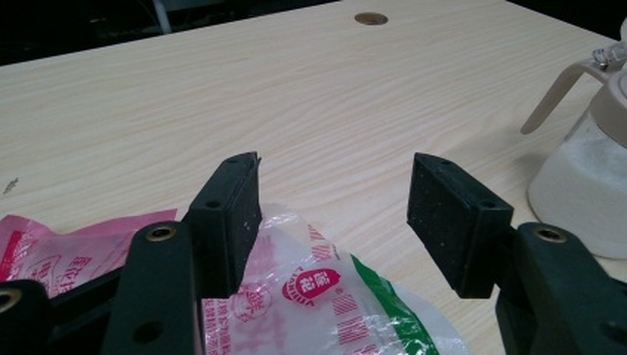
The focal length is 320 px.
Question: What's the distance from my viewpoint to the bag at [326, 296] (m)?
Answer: It's 0.15 m away.

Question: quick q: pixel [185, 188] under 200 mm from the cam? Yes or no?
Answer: no

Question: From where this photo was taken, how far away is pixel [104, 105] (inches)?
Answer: The camera is 12 in from pixel [104, 105].

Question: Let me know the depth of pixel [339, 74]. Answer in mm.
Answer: About 359 mm.

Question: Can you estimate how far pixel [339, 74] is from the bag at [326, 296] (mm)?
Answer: Straight line: 270 mm.

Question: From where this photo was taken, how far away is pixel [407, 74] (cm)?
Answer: That's 36 cm.

